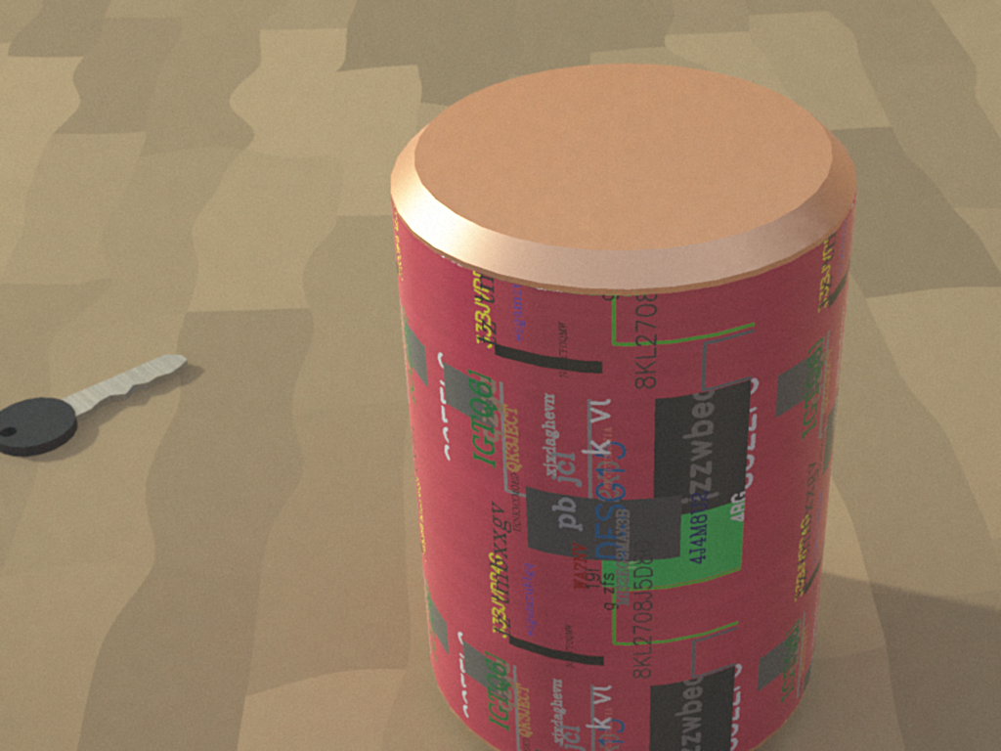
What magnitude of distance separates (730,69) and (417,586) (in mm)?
274

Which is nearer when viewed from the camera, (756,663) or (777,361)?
(777,361)

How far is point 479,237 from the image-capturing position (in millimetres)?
240

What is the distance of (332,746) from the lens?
304 mm

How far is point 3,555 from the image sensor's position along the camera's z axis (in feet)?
1.162

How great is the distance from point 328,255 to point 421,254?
21.3 centimetres

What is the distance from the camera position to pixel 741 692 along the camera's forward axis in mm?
283

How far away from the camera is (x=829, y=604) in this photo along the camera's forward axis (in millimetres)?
331

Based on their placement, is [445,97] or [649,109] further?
[445,97]

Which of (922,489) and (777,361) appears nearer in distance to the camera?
(777,361)

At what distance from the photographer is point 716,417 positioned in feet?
0.808

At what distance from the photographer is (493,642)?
0.921 ft

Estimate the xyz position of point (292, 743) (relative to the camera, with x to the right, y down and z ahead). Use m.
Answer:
(-0.039, 0.069, 0.305)

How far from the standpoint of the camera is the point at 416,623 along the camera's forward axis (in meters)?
0.331

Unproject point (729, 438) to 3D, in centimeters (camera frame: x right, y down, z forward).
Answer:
(3.5, 1.0, 25.0)

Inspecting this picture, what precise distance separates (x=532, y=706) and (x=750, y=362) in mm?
78

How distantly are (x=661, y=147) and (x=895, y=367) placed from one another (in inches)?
6.37

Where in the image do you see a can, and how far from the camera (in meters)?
(623, 402), 0.242 meters
